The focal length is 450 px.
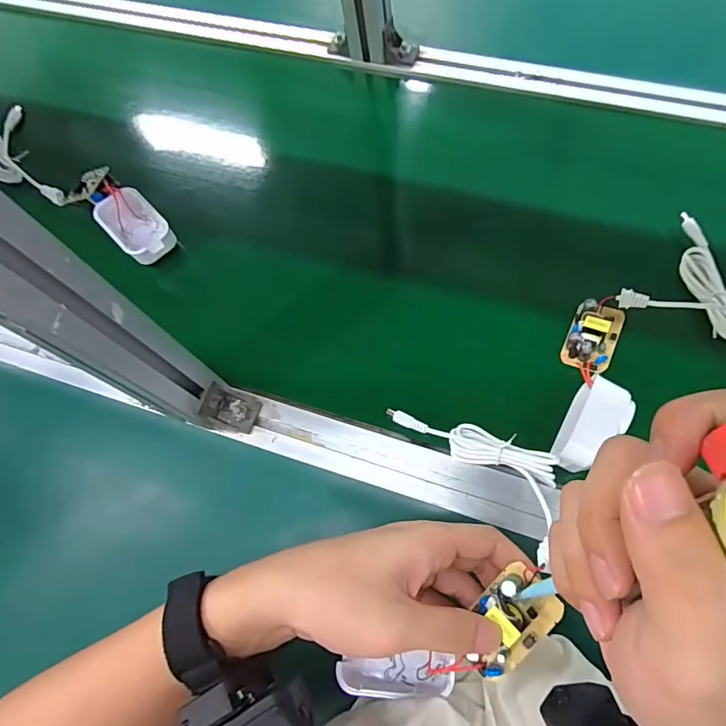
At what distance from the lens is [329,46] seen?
566 mm

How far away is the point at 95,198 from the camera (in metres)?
0.482

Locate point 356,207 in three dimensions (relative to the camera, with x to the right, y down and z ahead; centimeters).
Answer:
(-0.2, -15.7, 48.6)

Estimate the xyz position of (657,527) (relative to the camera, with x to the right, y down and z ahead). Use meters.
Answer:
(0.078, 0.044, 0.108)

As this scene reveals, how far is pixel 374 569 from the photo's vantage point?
0.219 metres

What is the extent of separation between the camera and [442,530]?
23.4 cm

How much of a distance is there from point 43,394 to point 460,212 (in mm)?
455

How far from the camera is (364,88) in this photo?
1.887 feet

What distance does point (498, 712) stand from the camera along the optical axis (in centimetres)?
24.8

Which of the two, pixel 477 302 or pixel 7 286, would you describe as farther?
pixel 477 302

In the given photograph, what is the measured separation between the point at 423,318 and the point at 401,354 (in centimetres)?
4.8

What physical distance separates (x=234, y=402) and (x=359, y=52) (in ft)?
1.390

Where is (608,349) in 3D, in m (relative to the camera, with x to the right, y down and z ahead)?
(0.203, -0.010, 0.351)

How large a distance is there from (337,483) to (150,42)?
573 mm

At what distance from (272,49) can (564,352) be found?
0.495 meters

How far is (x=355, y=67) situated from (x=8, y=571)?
64.5 cm

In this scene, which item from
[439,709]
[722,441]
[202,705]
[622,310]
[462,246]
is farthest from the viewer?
[462,246]

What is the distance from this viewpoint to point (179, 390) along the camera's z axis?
34.0 cm

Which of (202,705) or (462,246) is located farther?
(462,246)

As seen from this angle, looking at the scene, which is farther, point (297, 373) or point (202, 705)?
point (297, 373)

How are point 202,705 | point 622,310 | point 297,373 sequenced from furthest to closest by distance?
point 297,373 > point 622,310 > point 202,705

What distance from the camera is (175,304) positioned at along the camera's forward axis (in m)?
0.492

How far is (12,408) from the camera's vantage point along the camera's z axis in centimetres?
45.7
